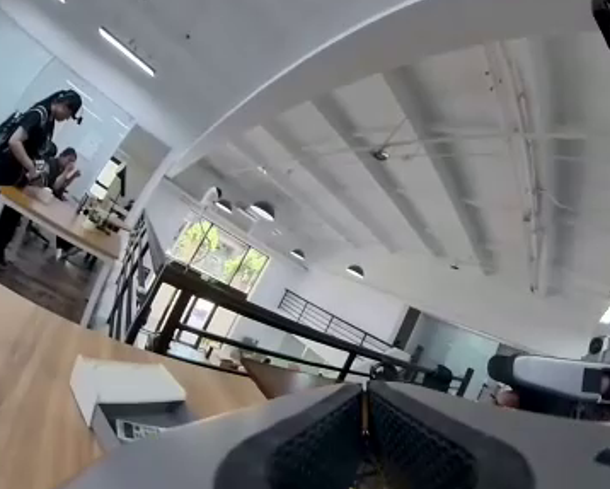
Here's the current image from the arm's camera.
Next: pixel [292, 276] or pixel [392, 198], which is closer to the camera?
pixel [392, 198]
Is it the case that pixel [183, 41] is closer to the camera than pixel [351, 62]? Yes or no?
no
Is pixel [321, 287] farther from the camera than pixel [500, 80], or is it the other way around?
pixel [321, 287]
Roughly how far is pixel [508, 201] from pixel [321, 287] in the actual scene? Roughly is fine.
5.4 m
